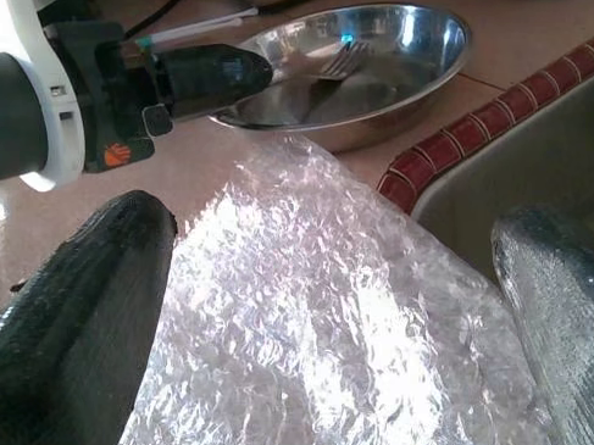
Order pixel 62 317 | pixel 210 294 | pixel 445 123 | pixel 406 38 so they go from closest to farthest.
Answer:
pixel 62 317 → pixel 210 294 → pixel 445 123 → pixel 406 38

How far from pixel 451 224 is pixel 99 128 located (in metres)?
0.182

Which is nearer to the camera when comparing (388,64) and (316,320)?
(316,320)

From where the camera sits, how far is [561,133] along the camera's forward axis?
284mm

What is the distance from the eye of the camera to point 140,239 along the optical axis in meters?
0.083

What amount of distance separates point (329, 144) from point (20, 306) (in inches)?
7.71

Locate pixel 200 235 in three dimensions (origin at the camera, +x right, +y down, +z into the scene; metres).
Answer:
(-0.040, 0.005, 0.204)

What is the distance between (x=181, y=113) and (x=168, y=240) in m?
0.136

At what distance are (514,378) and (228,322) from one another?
90 mm

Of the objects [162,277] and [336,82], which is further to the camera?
[336,82]

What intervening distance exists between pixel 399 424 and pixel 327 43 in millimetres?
283

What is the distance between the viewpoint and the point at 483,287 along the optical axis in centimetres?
13.9

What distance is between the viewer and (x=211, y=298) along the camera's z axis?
0.177 metres

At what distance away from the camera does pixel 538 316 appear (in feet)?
0.265

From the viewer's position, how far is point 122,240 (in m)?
0.080

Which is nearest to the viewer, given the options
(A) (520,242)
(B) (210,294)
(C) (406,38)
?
(A) (520,242)

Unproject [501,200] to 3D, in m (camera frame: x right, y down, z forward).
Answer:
(0.119, -0.013, 0.280)

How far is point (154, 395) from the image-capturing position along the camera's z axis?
15.5 cm

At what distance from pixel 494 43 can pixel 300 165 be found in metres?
0.192

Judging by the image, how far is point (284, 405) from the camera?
0.136m

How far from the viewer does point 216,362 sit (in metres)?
0.156

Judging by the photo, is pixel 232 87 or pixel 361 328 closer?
pixel 361 328

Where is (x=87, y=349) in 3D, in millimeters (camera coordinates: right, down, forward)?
(-27, 16, 64)
